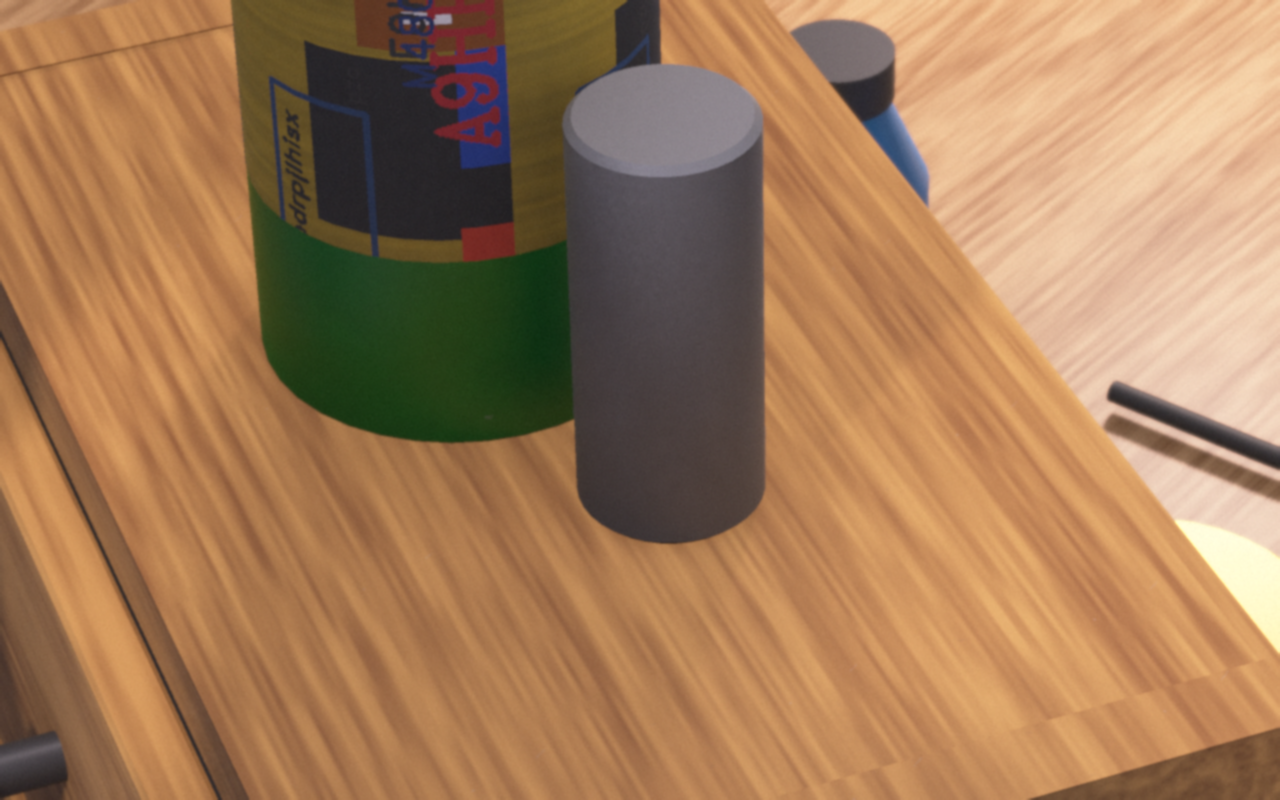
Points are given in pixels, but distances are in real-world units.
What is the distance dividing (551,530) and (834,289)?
0.088 metres

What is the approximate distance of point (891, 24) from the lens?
54.54 inches

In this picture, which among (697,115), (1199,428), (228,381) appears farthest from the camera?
(1199,428)

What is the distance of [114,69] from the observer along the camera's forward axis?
90.7 cm

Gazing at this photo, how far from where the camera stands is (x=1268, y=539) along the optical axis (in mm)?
1178

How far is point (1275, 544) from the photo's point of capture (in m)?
1.176

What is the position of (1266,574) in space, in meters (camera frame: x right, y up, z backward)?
(0.134, -0.037, -0.952)

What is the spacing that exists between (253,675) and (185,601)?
0.079 feet

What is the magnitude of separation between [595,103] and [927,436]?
0.325 feet

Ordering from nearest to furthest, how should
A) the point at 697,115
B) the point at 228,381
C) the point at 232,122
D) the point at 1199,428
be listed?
the point at 697,115 → the point at 228,381 → the point at 232,122 → the point at 1199,428

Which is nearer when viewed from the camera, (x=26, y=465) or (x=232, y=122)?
(x=26, y=465)

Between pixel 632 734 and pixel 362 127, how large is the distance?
116 mm

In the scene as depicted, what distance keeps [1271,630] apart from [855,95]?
24.0cm

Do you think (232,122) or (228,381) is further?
(232,122)

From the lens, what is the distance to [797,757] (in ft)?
2.410

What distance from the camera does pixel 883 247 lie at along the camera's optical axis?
2.791ft

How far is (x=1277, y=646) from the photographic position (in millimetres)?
933

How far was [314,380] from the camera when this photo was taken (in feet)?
2.654

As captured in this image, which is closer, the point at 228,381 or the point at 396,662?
the point at 396,662

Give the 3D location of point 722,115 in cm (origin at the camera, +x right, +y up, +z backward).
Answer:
(1.4, 4.7, -74.4)

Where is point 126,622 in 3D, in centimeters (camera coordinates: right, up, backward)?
(-9.2, -4.0, -79.5)

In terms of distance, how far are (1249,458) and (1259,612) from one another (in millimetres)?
261

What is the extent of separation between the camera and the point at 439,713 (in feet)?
2.445
